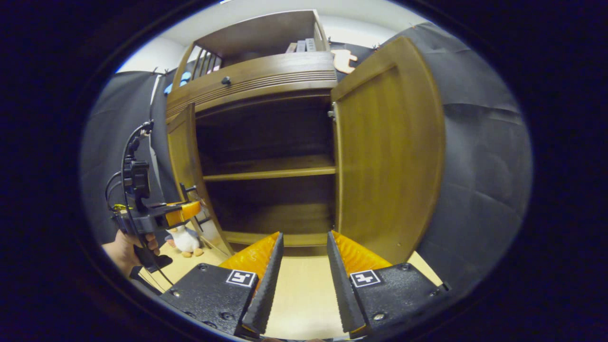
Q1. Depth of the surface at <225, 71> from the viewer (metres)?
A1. About 0.292 metres

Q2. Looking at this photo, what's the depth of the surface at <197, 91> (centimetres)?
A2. About 31.1 centimetres

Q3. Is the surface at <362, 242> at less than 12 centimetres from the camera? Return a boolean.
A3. False

